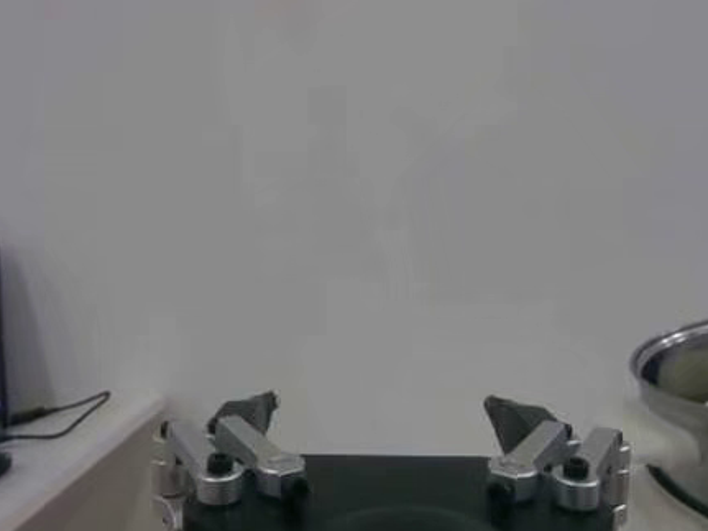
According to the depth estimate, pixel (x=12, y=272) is 74.4 centimetres from the camera.
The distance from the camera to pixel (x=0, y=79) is 73.0 centimetres.
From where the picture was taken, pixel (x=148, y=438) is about 74.0 centimetres away.
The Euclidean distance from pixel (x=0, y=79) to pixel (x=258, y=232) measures 40.7 centimetres.
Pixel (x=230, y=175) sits 70.9 centimetres from the camera.
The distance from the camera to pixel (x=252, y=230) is 71.0 centimetres.
